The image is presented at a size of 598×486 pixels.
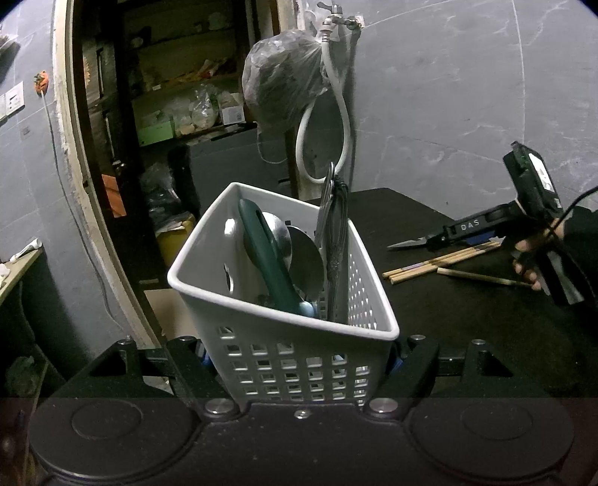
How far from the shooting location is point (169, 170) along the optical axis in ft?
5.42

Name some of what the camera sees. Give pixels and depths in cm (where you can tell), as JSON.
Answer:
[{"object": "white perforated basket", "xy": [261, 301]}, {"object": "green-handled utensil", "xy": [265, 258], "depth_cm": 15.5}, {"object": "metal spoon", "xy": [304, 258], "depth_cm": 17.8}, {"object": "dark doorway", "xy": [149, 131], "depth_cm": 156.0}, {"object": "plastic bag", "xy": [284, 90], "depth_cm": 60.1}]

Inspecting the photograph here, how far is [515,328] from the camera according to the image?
25.2cm

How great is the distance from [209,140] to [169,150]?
34.00 inches

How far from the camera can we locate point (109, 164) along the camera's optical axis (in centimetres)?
124.7

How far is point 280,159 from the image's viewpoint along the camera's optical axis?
1175 millimetres

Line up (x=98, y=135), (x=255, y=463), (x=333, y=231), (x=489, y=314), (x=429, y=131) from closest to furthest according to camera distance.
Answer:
(x=255, y=463) < (x=333, y=231) < (x=489, y=314) < (x=429, y=131) < (x=98, y=135)

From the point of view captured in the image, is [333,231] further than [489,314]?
No

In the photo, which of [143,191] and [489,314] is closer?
[489,314]

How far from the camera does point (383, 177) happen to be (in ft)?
2.33

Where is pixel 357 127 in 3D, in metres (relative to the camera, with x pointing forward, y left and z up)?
(0.751, -0.164, 0.381)

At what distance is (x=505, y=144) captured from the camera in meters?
0.33

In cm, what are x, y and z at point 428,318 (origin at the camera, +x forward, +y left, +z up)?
(29.4, -14.7, -7.1)

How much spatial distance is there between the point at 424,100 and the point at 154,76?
1853mm

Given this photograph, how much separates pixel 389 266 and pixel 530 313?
219mm

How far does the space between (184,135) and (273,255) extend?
76.26 inches

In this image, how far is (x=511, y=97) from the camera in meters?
0.28

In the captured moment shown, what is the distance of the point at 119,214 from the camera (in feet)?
4.58
